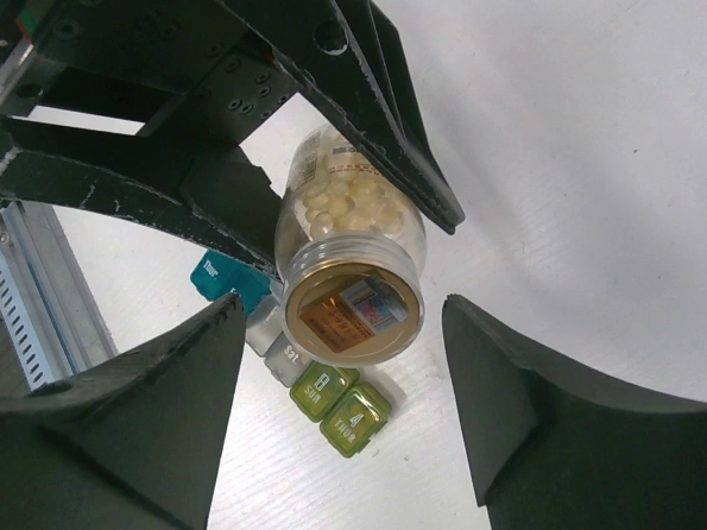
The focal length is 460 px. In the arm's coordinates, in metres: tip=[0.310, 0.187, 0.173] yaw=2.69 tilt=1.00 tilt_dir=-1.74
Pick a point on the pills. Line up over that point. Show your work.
Pills: at (347, 203)
Going straight down, the gripper lands at: (344, 302)
Gap right in the picture ≈ 0.006 m
Gap up in the picture ≈ 0.029 m
Picture right, in the arm's axes = (cos(yaw), sin(yaw)) = (cos(2.69), sin(2.69)) = (-0.900, 0.436)
Picture up, in the arm's axes = (-sin(yaw), cos(yaw)) = (-0.436, -0.900)
Move = gap right * picture right + gap up * picture up = 0.006 * (-0.900, 0.436) + 0.029 * (-0.436, -0.900) = (-0.018, -0.023) m
New position = tip + move = (0.310, 0.187) + (-0.018, -0.023) = (0.292, 0.164) m
Length of the move = sqrt((-0.018)^2 + (-0.023)^2) = 0.029 m
Already lined up (within 0.02 m)? 0.029 >= 0.02, so no
